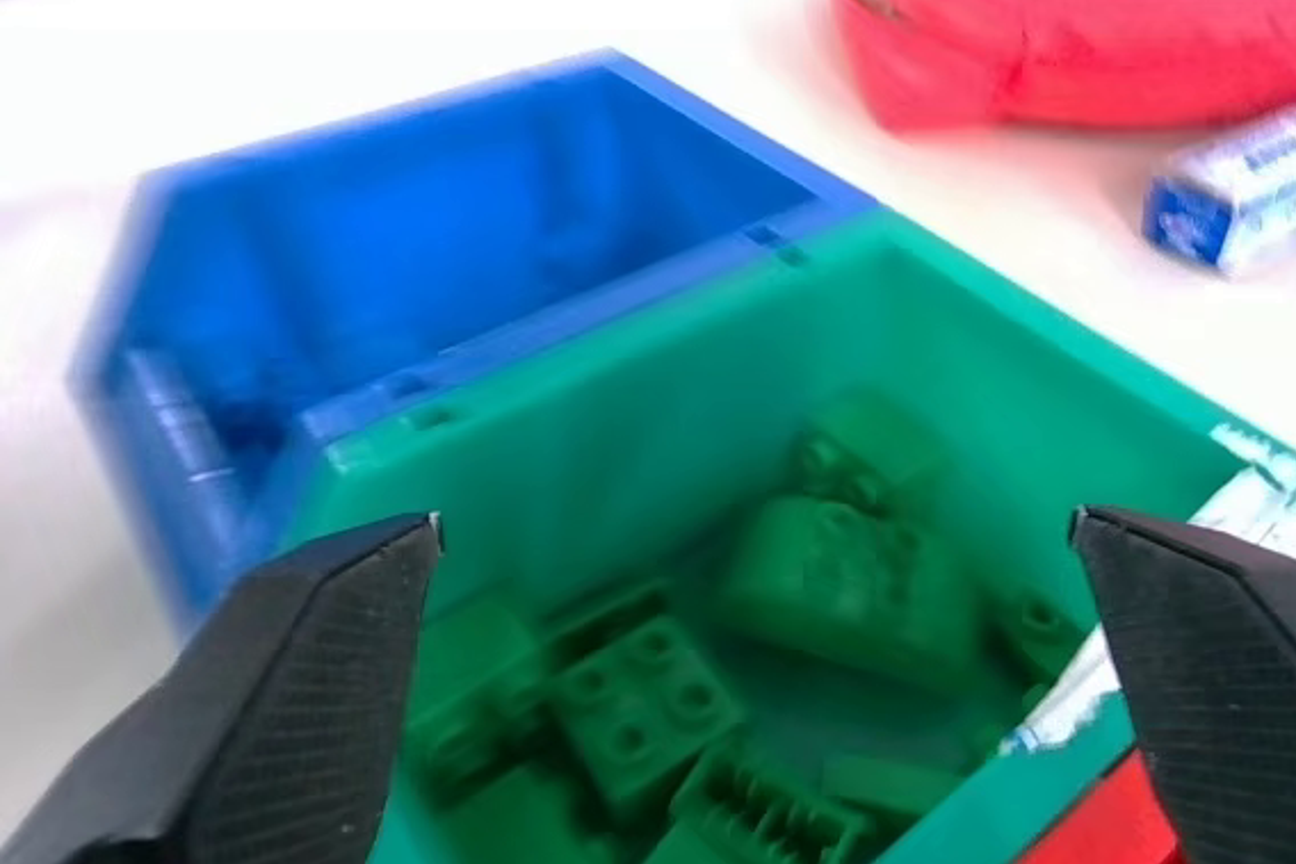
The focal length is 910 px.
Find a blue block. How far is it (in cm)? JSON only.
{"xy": [322, 279], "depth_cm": 25.2}
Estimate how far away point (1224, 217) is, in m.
0.321
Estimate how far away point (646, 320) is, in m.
0.186
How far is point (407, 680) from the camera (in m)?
0.089
